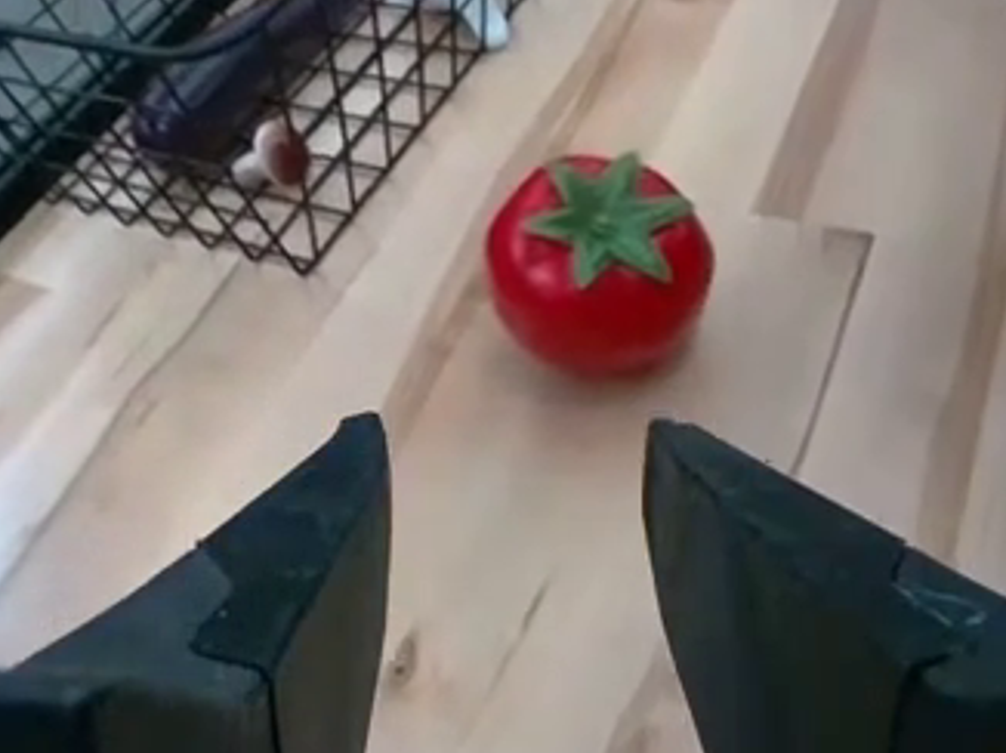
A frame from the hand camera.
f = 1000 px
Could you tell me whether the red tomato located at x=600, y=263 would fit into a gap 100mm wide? yes
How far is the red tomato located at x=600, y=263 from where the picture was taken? 28.7cm
